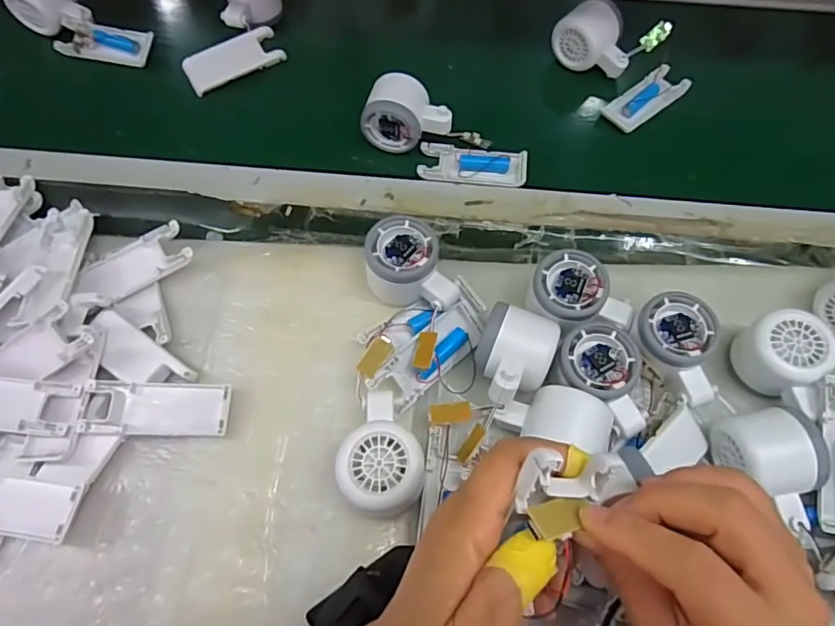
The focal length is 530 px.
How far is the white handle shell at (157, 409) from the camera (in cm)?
40.3
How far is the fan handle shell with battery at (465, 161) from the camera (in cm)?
52.2
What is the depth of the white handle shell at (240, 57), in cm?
57.9
